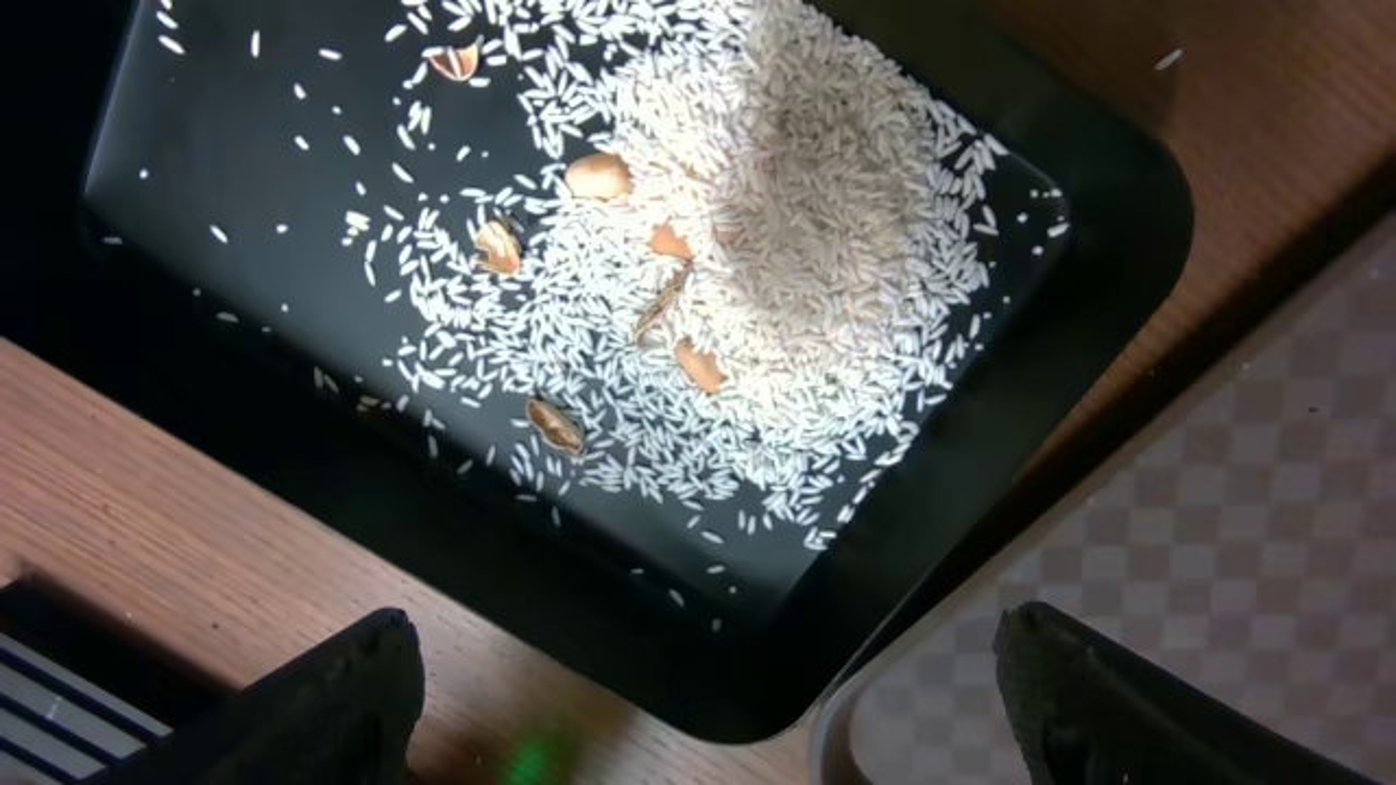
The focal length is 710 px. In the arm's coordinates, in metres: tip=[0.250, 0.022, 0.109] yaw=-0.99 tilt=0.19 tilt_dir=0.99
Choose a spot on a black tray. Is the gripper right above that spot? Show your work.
Black tray: at (103, 312)
Where the gripper would land: (731, 399)
Gap right in the image ≈ -0.180 m
Gap up in the image ≈ 0.024 m
Image right, in the arm's axes = (cos(yaw), sin(yaw)) = (cos(-0.99), sin(-0.99)) = (0.549, -0.836)
Image up, in the arm's axes = (-sin(yaw), cos(yaw)) = (0.836, 0.549)
Move = gap right × image right + gap up × image up = -0.180 × (0.549, -0.836) + 0.024 × (0.836, 0.549) = (-0.079, 0.164) m
New position = tip + move = (0.250, 0.022) + (-0.079, 0.164) = (0.171, 0.186) m
Distance to move = √((-0.079)² + 0.164²) = 0.182 m
Lined up (within 0.02 m)? 0.182 ≥ 0.02, so no
